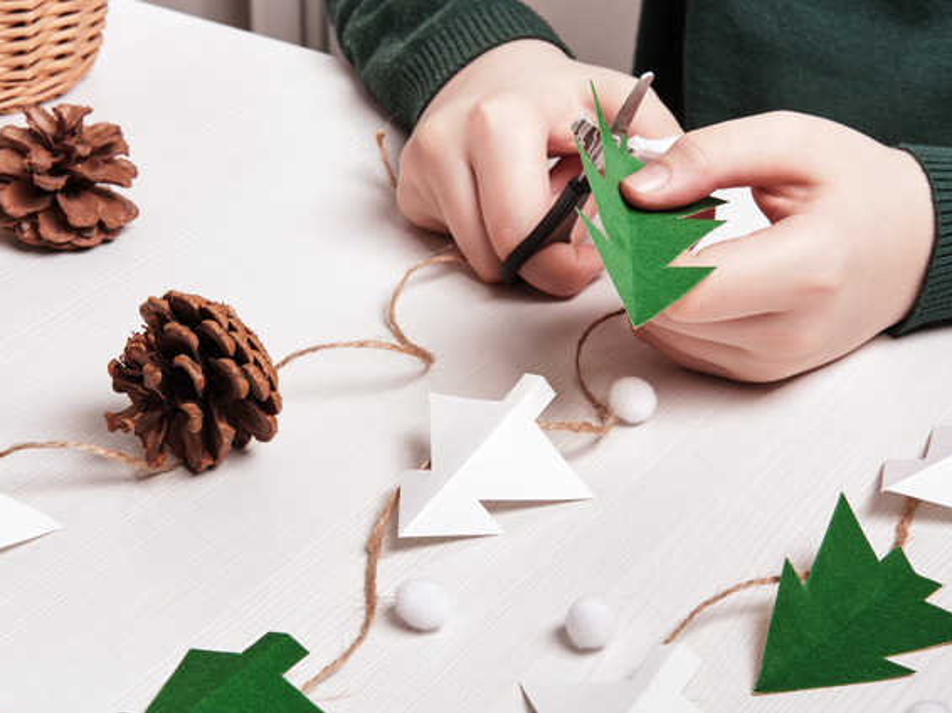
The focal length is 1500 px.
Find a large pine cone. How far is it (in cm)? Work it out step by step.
Position in the image: (194, 382)
Edges: (150, 298), (229, 451)
Size in pixels = √((229 - 150)² + (451 - 298)²) = 172 px
True size ≈ 5.7 cm
Depth = focal length · true size / size in pixels = 1500 · 5.7 / 172 = 49.7 cm
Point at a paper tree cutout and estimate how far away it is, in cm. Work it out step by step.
Position in the image: (641, 236)
Edges: (596, 96), (670, 303)
Size in pixels = √((670 - 596)² + (303 - 96)²) = 220 px
True size ≈ 7.4 cm
Depth = focal length · true size / size in pixels = 1500 · 7.4 / 220 = 50.5 cm
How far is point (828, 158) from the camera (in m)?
0.560
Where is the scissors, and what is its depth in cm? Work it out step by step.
Position in the image: (574, 185)
Edges: (508, 283), (648, 73)
Size in pixels = √((648 - 508)² + (283 - 73)²) = 252 px
True size ≈ 9.4 cm
Depth = focal length · true size / size in pixels = 1500 · 9.4 / 252 = 56.0 cm
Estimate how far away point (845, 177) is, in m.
0.561
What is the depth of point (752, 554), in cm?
49.5
